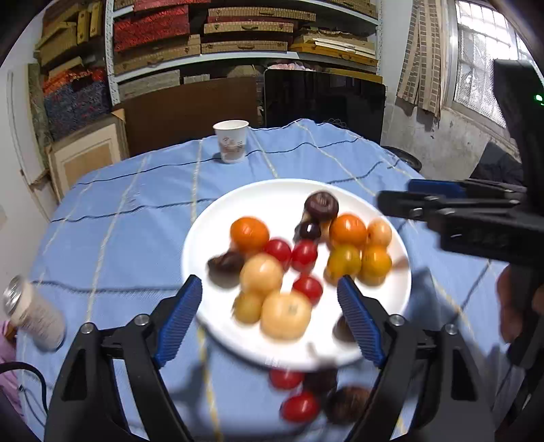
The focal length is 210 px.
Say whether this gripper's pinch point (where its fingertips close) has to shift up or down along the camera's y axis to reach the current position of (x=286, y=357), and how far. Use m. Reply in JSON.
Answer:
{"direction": "down", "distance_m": 0.068}

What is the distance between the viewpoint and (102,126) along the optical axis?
2.719ft

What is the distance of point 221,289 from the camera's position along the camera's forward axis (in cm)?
20.2

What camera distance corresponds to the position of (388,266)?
0.638ft

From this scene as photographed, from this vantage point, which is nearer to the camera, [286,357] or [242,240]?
[286,357]

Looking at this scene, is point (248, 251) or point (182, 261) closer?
point (182, 261)

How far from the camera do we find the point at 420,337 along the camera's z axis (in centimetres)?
6.2

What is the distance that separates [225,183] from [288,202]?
0.137 metres

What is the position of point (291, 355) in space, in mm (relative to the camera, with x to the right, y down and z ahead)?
(18, 104, 141)

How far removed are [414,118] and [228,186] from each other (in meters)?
1.575

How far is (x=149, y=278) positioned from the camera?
21.8cm

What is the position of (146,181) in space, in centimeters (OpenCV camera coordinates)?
(-26.4, -9.1, 38.8)

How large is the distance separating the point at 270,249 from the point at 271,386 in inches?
5.30

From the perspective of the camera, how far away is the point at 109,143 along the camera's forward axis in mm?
888

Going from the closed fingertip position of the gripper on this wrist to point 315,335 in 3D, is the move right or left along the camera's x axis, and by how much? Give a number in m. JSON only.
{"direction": "right", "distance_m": 0.043}

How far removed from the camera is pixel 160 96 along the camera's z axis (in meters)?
0.922

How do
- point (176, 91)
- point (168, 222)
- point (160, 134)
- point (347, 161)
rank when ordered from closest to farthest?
point (168, 222) → point (347, 161) → point (176, 91) → point (160, 134)

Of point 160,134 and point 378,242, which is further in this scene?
point 160,134

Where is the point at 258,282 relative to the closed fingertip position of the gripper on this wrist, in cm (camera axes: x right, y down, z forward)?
(-0.9, 1.7, 5.1)

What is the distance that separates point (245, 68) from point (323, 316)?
138.2cm

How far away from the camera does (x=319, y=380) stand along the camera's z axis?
0.126 meters

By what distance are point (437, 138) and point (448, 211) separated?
154.7 centimetres

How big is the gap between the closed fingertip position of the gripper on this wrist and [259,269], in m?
0.055

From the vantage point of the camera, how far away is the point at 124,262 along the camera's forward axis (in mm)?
233

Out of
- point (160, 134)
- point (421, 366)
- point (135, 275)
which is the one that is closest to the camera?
point (421, 366)

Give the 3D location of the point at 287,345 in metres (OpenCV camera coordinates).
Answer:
(0.016, 0.106, 0.159)

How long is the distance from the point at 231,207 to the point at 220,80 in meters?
1.107
